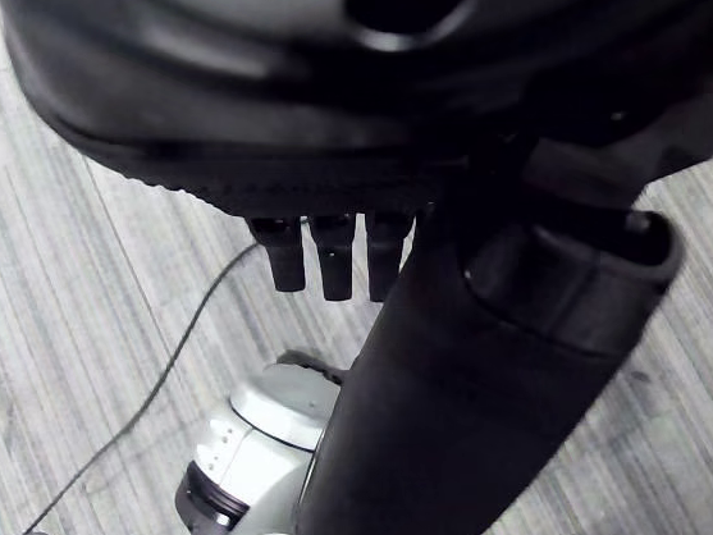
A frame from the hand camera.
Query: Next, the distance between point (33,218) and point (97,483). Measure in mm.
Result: approx 434 millimetres
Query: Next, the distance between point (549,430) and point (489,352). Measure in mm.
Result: approx 19 millimetres
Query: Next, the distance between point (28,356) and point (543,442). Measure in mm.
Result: approx 786 millimetres
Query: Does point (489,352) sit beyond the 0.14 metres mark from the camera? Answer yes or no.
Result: no
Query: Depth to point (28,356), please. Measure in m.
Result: The camera is 0.624 metres from point (28,356).
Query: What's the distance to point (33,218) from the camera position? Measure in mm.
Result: It's roughly 668 millimetres from the lens.
